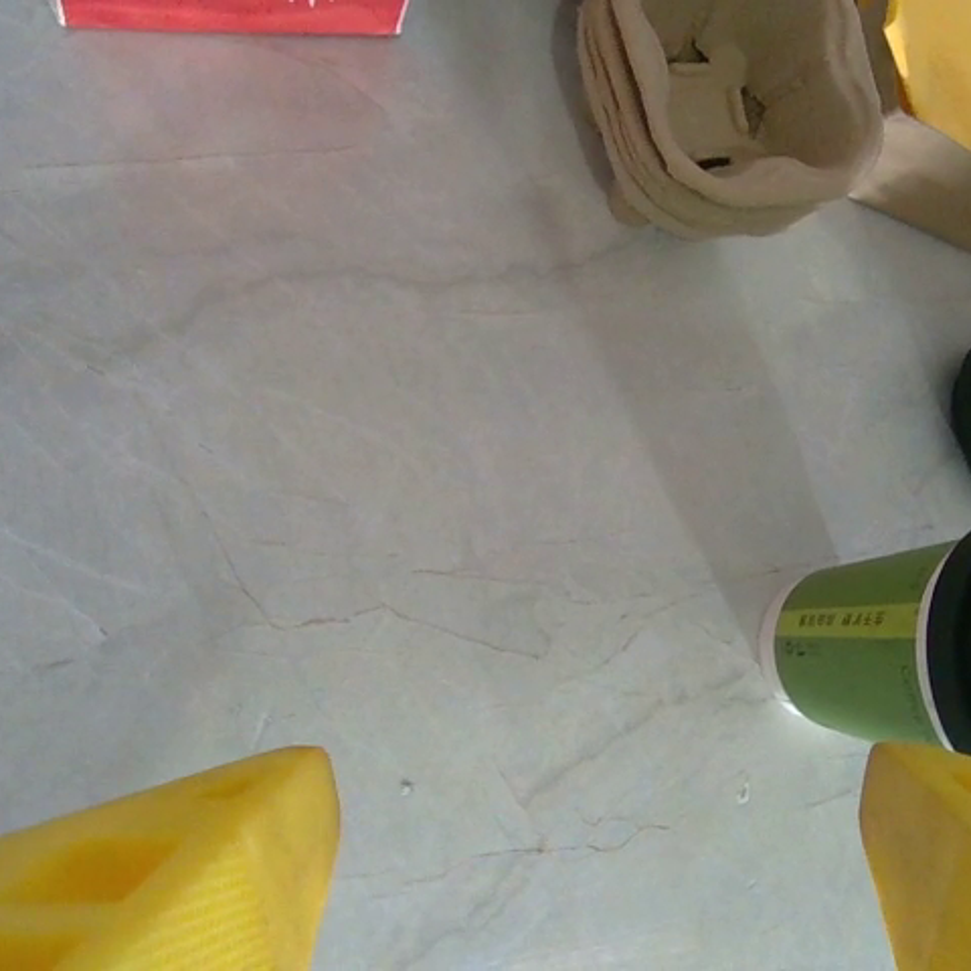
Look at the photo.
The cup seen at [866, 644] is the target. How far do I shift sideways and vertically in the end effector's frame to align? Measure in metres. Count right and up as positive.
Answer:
(0.090, -0.088)
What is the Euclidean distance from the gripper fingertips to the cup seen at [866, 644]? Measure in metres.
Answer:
0.191
